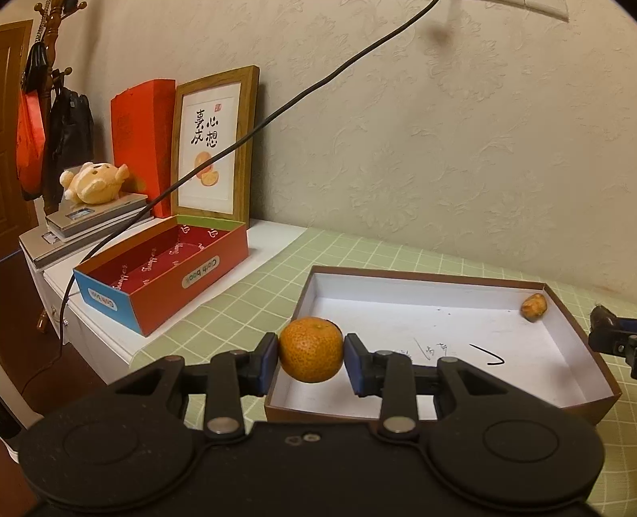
The point at (121, 260) appears at a camera distance of 42.2 cm.
The z-distance from the camera to the point at (275, 395) is 20.8 cm.
The depth of the point at (179, 340) is 30.4 cm.
Between the point at (159, 388) and the point at (82, 266), the one that lies farther from the camera is the point at (82, 266).
The estimated depth of the point at (66, 242) from the camera is 49.8 cm.
